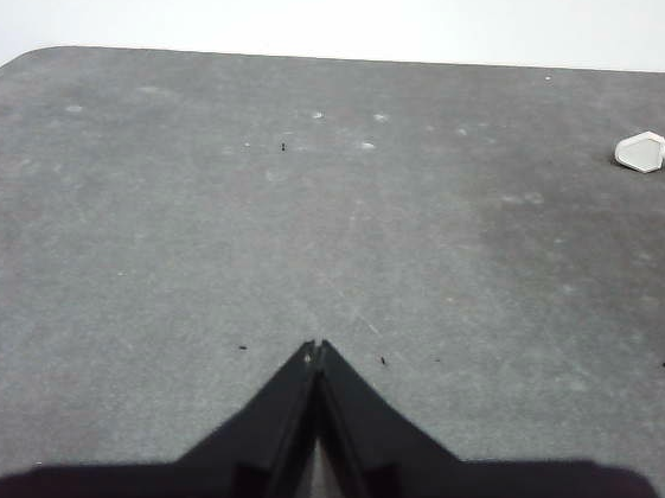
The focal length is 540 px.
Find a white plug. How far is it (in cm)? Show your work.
Position in the image: (643, 153)
Edge pixels: (644, 133), (655, 168)
Span in the image = √((655 - 644)² + (168 - 133)²) = 37 px
Physical span ≈ 3.1 cm
Depth = focal length · physical span / span in the image = 540 · 3.1 / 37 = 45.2 cm
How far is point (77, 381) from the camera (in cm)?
25.6
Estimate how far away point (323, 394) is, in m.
0.107
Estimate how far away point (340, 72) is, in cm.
65.4
